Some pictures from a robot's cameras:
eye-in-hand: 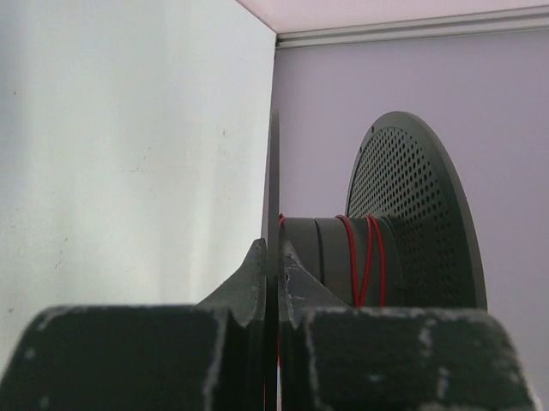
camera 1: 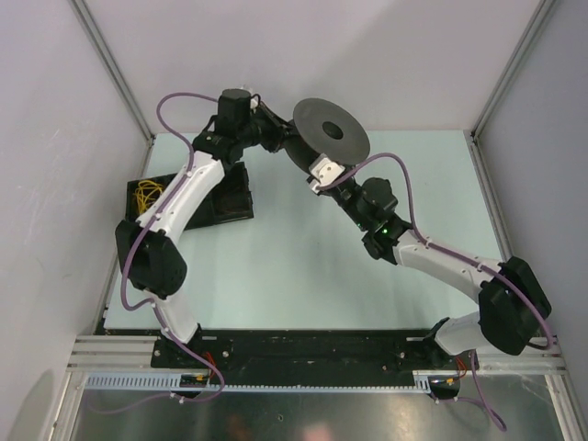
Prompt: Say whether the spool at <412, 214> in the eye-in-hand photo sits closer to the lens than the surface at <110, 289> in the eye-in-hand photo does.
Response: Yep

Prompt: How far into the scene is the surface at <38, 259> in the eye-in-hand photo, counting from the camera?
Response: 359 mm

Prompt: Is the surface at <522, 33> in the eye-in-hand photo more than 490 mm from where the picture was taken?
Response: Yep

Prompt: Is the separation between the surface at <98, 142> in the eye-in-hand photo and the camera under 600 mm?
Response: Yep

